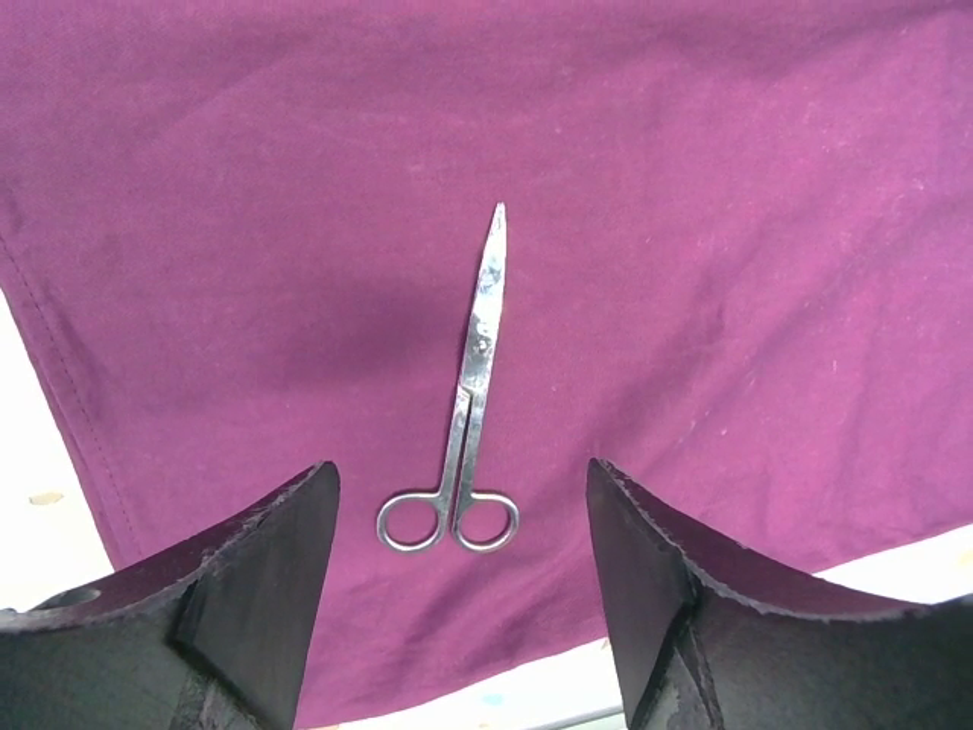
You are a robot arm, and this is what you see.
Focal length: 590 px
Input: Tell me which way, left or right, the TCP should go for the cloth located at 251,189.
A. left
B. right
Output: A.
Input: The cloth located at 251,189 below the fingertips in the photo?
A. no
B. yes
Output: A.
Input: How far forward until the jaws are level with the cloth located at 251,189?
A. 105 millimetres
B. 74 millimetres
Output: B.
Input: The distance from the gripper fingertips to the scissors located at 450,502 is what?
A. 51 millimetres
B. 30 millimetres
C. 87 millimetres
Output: C.
